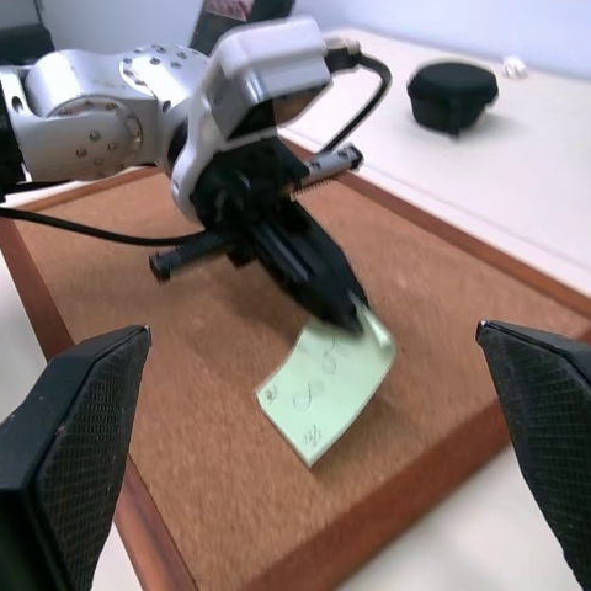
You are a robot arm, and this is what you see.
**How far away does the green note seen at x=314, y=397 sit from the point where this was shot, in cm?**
23.4 centimeters

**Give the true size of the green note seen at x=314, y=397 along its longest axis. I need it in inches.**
2.8 inches

